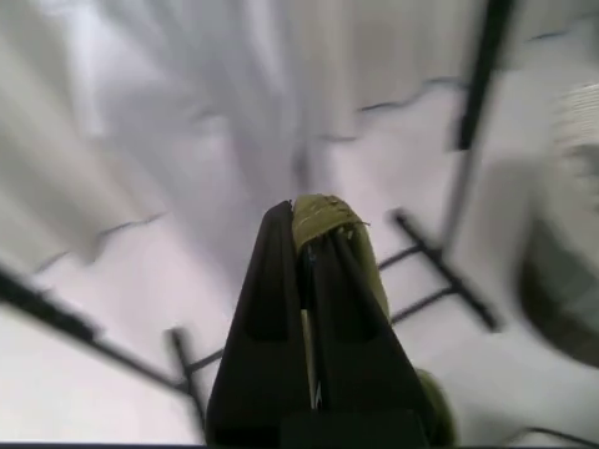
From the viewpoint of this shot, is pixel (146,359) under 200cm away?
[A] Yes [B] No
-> [A] Yes
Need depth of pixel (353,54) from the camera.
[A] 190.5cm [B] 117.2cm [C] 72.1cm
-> [B] 117.2cm
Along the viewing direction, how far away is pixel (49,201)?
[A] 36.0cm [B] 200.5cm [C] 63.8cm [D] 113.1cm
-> [D] 113.1cm
